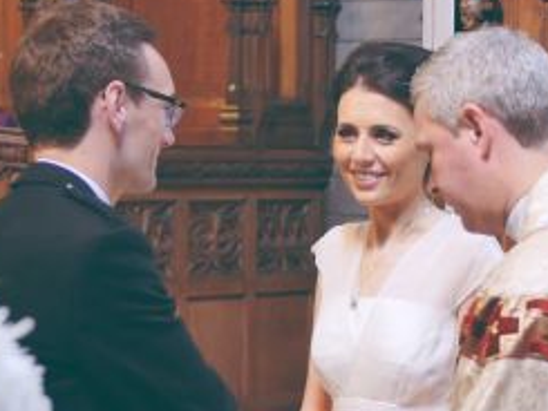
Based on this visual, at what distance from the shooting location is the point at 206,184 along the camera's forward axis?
20.7 ft

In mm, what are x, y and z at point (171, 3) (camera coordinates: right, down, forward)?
(-471, -928, 7819)

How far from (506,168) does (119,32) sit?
609 millimetres

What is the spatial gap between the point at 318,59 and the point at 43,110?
491cm

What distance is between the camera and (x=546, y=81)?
7.95 feet

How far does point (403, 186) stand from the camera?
3281mm

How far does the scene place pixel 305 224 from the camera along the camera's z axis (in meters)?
6.92

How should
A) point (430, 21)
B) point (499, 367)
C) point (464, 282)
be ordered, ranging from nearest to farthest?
point (499, 367) → point (464, 282) → point (430, 21)

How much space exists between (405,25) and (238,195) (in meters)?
1.36

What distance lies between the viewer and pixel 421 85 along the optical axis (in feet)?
8.20

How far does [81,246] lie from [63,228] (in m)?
0.05

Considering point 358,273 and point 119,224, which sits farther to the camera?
point 358,273

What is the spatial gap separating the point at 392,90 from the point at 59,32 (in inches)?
36.6

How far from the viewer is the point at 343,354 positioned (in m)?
3.27

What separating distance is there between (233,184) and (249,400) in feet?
2.72

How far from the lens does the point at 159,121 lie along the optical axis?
256 centimetres

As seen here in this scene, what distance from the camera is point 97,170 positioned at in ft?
8.24

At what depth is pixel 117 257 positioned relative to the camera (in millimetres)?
2352

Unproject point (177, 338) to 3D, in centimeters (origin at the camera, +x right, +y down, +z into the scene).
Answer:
(-13, 19, 237)

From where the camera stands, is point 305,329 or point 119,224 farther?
point 305,329

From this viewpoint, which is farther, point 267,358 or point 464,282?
point 267,358

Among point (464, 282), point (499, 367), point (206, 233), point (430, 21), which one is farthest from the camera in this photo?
point (206, 233)

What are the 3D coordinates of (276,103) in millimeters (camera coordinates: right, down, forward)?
(10, -429, 7160)
